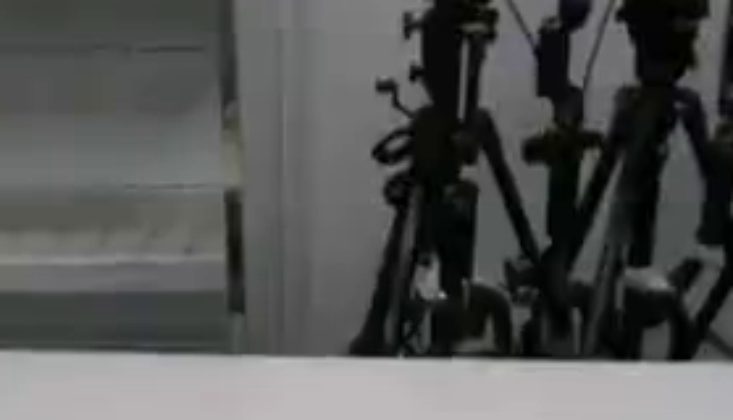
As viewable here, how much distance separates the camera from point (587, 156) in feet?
3.85

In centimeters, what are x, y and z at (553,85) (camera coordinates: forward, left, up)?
(109.4, -22.5, 14.8)

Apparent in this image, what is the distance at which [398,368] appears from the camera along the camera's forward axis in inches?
21.41

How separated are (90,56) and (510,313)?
731 millimetres

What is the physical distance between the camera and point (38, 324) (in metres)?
1.36

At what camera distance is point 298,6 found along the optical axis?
4.904 ft

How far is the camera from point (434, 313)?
103.9 centimetres

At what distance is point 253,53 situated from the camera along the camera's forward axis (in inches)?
49.01

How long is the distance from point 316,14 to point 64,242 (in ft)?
2.05

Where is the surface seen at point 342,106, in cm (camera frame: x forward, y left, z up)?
(152.9, 4.2, 17.3)

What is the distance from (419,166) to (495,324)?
8.53 inches

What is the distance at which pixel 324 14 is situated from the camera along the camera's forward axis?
150.7 cm

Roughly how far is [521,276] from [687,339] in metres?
0.30

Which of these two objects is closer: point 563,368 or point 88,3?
point 563,368

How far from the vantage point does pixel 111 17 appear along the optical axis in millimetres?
1319

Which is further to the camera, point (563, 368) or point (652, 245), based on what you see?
point (652, 245)

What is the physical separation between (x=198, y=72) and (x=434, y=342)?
1.884 ft

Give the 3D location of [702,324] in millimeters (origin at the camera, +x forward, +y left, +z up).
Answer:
(1310, -504, -173)

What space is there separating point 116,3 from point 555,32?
64.5cm

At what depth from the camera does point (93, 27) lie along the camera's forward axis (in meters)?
1.32
